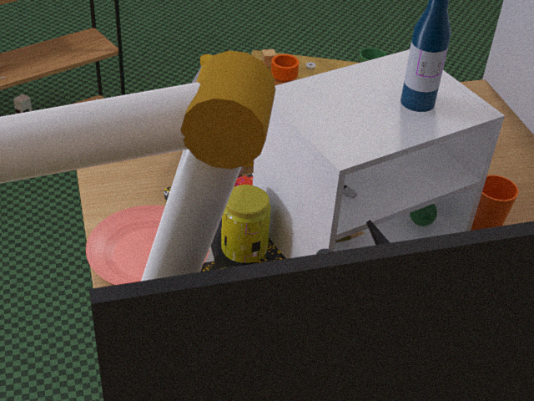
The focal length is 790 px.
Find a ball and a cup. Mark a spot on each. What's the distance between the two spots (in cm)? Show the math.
Ball: pixel (424, 215), depth: about 151.7 cm
Cup: pixel (492, 207), depth: about 148.7 cm
Offset in the image plane: about 12.3 cm
Depth offset = 151.7 - 148.7 = 3.0 cm
Straight-line distance = sqrt(offset in the image plane^2 + depth offset^2) = sqrt(12.3^2 + 3.0^2) = 12.7 cm
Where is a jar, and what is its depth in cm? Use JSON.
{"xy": [246, 224], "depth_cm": 139.7}
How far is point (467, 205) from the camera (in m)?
1.496
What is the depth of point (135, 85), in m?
3.418
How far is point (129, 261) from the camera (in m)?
1.449
